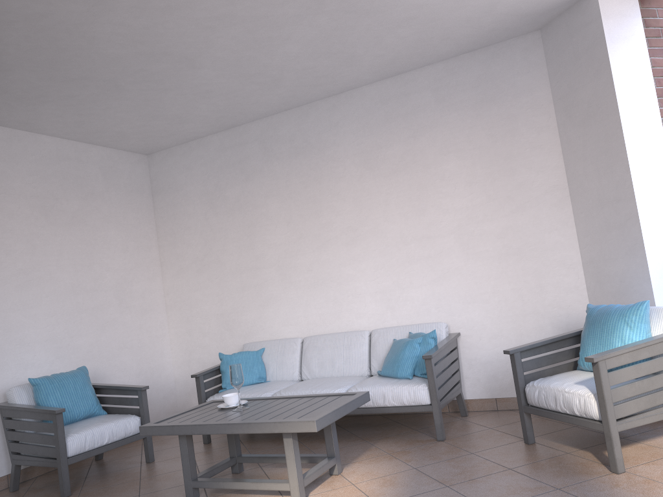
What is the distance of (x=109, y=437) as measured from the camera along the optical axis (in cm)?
426

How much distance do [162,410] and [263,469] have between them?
93.1 inches

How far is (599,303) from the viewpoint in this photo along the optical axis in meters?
4.19

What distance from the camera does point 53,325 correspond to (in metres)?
4.96

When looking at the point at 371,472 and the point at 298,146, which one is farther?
the point at 298,146

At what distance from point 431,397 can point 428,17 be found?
8.63ft

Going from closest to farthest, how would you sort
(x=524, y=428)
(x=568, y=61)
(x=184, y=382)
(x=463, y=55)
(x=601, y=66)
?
(x=524, y=428) < (x=601, y=66) < (x=568, y=61) < (x=463, y=55) < (x=184, y=382)

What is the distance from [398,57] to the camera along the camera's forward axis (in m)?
4.60

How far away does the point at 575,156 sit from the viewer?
425 centimetres

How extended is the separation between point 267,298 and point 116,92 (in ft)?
7.49

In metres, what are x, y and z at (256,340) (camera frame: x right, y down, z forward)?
(-0.73, 0.90, 5.64)

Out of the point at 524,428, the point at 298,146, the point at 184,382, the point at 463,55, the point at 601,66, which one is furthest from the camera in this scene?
the point at 184,382

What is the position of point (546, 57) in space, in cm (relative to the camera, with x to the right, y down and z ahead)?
(165, -147, 441)

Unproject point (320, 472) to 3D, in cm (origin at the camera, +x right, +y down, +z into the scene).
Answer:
(-7, 131, 336)

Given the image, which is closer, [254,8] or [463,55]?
[254,8]

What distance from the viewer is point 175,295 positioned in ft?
20.1

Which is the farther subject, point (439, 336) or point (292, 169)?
point (292, 169)

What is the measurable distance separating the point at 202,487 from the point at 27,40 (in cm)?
291

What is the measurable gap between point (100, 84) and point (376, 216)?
96.3 inches

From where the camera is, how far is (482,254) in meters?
4.64

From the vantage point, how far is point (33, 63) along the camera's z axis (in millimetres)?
3792

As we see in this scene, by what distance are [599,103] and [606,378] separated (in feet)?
6.60

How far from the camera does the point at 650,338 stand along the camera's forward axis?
313cm
